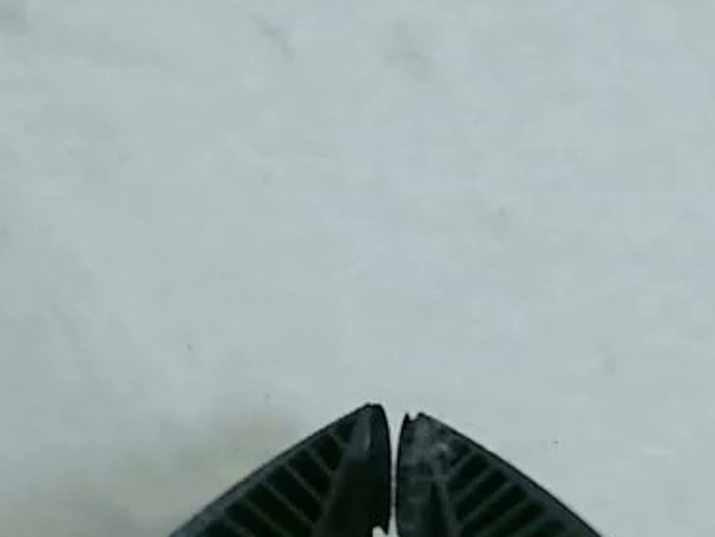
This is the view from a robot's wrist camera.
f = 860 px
Operator: I want to know how far the point at x=691, y=227 is from the camera. (in centimeters)
Robot: About 16.7 cm.
Operator: I want to know how far the point at x=392, y=212 is from the camera. (in centimeters)
Robot: About 15.8 cm.
Operator: I want to know how far the point at x=364, y=195 is from the camera. (in centimeters)
Robot: About 15.7 cm.
Operator: I want to know how far the point at x=470, y=389 is from the camera. (in centimeters)
Robot: About 15.5 cm.
Operator: I want to know how far the point at x=594, y=254 is from the camera. (in centimeters)
Robot: About 16.3 cm.
